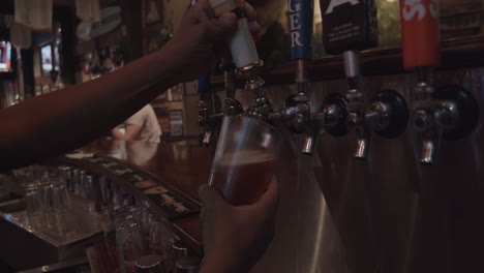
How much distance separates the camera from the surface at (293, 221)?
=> around 116.4 cm
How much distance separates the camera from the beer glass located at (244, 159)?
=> around 82.7 cm
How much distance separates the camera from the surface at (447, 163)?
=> around 92.4 cm
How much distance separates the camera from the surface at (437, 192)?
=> around 93.9 cm
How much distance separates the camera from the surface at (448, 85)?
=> around 90.1 cm
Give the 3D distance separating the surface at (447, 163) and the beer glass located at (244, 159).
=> around 33.4 cm
